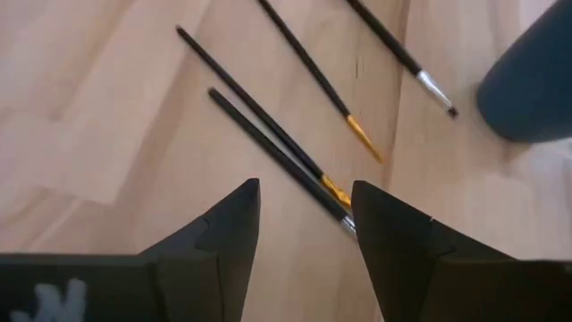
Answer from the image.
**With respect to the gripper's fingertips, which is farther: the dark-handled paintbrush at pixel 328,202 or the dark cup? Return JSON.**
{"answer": "dark cup"}

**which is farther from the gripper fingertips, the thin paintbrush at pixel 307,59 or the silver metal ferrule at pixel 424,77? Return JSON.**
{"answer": "silver metal ferrule"}

